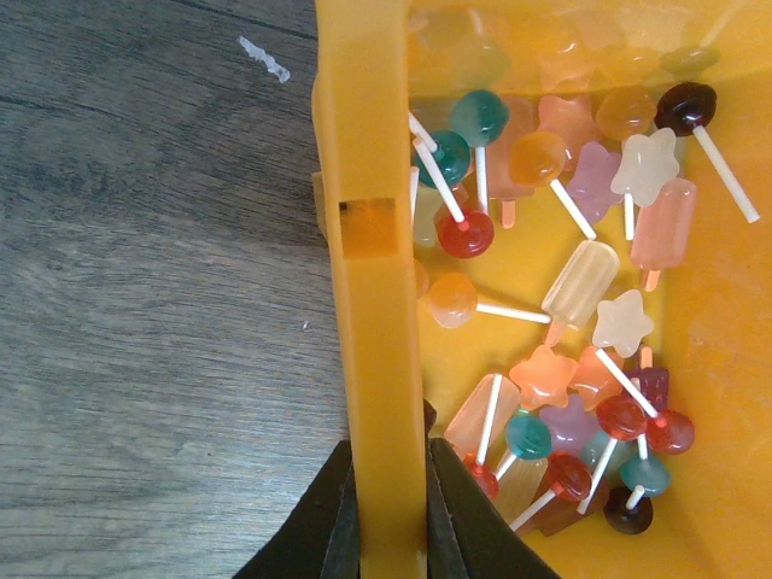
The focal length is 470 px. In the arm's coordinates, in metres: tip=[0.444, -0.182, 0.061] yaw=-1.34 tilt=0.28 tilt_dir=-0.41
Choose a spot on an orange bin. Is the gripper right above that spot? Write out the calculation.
Orange bin: pixel (708, 308)
Spot straight below the gripper: (393, 465)
Error right in the image ≈ 0.098 m
Error up in the image ≈ 0.020 m
Image right, in the arm's axes = (cos(yaw), sin(yaw)) = (cos(-1.34), sin(-1.34)) = (0.229, -0.973)
Image up, in the arm's axes = (-sin(yaw), cos(yaw)) = (0.973, 0.229)
Move = error right × image right + error up × image up = 0.098 × (0.229, -0.973) + 0.020 × (0.973, 0.229) = (0.042, -0.091) m
Target = tip + move = (0.444, -0.182) + (0.042, -0.091) = (0.486, -0.273) m
Length of the move = √(0.042² + (-0.091)²) = 0.100 m
Lined up (within 0.02 m)? 0.100 ≥ 0.02, so no
